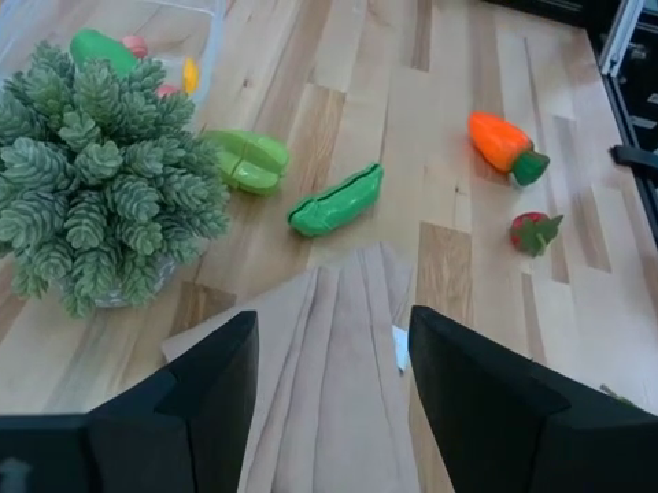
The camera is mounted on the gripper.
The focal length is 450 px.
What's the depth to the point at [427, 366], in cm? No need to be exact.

Roughly 10cm from the viewpoint.

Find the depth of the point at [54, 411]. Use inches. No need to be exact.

Roughly 10in.

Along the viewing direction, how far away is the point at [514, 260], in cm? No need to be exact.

The depth is 39cm.

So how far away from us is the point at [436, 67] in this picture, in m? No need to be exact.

About 0.54m.

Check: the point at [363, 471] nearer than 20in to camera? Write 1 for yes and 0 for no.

1

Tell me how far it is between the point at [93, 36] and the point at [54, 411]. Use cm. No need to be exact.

Just about 30cm.

